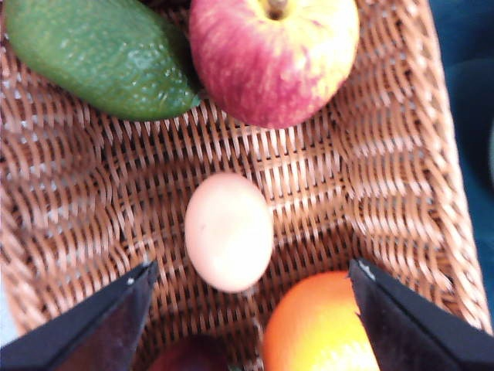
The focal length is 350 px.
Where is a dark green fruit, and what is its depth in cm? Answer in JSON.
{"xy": [110, 52], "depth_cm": 13.8}
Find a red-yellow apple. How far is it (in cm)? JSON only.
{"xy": [272, 58], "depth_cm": 12.5}
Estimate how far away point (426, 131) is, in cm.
15.3
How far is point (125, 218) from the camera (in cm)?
19.5
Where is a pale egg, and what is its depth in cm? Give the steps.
Pixel: (228, 216)
Endpoints: (228, 173), (228, 291)
Apparent size = 291 - 173 = 118 px
Actual size ≈ 5.7 cm
Distance = focal length · actual size / apparent size = 350 · 5.7 / 118 = 16.9 cm
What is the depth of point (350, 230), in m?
0.207
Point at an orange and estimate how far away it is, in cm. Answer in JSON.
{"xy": [314, 332], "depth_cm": 15.3}
